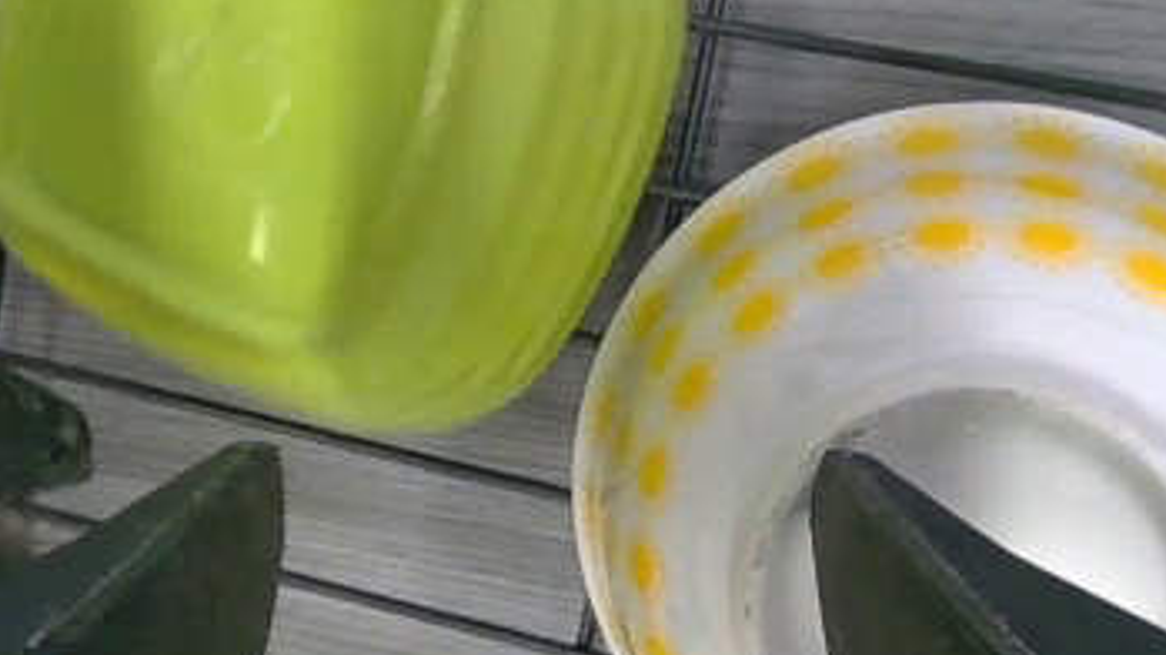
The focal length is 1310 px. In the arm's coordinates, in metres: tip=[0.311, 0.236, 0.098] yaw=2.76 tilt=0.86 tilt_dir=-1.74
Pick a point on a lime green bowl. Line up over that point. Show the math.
Lime green bowl: pixel (329, 68)
Where the gripper would land: (609, 443)
Error right in the image ≈ -0.030 m
Error up in the image ≈ 0.050 m
Image right, in the arm's axes = (cos(yaw), sin(yaw)) = (cos(2.76), sin(2.76)) = (-0.928, 0.372)
Image up, in the arm's axes = (-sin(yaw), cos(yaw)) = (-0.372, -0.928)
Move = error right × image right + error up × image up = -0.030 × (-0.928, 0.372) + 0.050 × (-0.372, -0.928) = (0.009, -0.058) m
New position = tip + move = (0.311, 0.236) + (0.009, -0.058) = (0.320, 0.178) m
Distance to move = √(0.009² + (-0.058)²) = 0.059 m
Lined up before moving (within 0.02 m)? 0.059 ≥ 0.02, so no
